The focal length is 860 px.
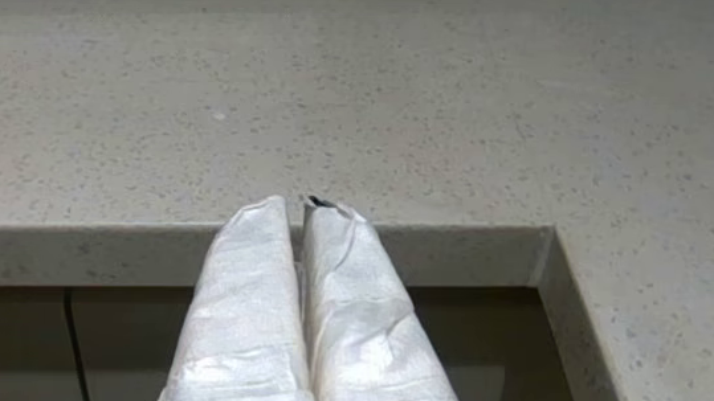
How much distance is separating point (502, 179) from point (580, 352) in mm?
87

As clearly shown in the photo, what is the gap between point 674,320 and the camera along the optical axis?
0.343 meters

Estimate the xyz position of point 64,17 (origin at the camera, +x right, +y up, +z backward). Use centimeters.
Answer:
(-16.7, 10.5, -47.5)

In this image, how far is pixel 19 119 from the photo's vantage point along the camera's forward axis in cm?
40.8

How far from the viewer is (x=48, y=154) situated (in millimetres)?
390

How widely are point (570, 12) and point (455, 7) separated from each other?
0.061m

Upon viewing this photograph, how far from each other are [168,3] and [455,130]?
0.617ft

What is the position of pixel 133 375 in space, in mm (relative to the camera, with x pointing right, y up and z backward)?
(-121, -94, -442)

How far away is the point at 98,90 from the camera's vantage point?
427mm

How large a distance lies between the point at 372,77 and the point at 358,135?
0.047 meters

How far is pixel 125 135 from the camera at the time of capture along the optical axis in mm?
403

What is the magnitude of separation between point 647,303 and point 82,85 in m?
0.283

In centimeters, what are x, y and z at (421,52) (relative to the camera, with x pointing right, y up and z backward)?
(3.1, 7.6, -46.4)

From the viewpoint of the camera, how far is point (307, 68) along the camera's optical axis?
44.9 centimetres

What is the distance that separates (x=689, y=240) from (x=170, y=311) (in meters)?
0.231

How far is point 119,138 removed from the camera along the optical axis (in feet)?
1.315

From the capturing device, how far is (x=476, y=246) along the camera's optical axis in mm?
383

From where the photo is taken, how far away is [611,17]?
1.617 feet
